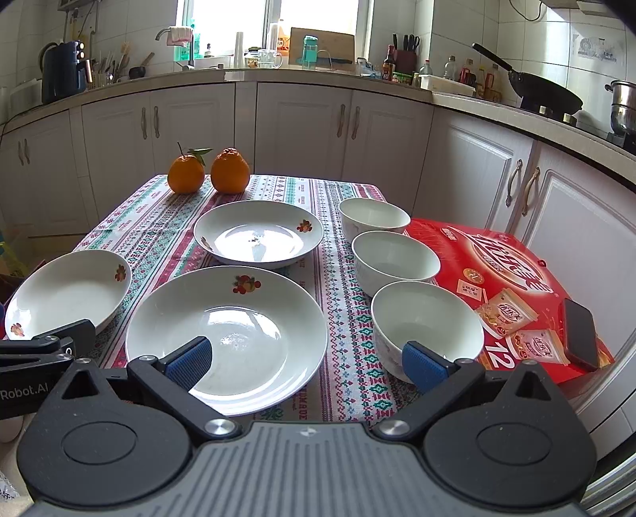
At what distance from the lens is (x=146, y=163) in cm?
110.9

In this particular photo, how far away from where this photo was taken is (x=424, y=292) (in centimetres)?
28.7

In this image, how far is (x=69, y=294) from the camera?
287mm

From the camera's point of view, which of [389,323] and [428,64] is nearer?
[389,323]

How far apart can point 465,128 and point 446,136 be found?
0.142m

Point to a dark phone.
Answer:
(581,334)

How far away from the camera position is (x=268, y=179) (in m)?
0.653

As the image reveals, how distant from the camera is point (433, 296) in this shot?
285mm

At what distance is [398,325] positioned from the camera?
285 millimetres

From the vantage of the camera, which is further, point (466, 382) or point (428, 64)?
point (428, 64)

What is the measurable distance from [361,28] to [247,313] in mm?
1785

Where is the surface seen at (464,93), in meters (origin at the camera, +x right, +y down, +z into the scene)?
(0.701, -0.805, 1.013)

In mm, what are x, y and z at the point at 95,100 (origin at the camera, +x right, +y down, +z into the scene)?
(-923, -747, 872)

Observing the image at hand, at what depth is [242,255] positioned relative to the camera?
0.392 metres

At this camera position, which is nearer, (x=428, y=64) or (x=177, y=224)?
(x=177, y=224)

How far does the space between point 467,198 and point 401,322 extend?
0.839 m

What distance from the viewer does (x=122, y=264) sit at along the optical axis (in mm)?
309

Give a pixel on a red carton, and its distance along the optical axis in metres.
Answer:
[513,286], 0.418 metres

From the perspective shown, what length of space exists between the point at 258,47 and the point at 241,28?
174 millimetres
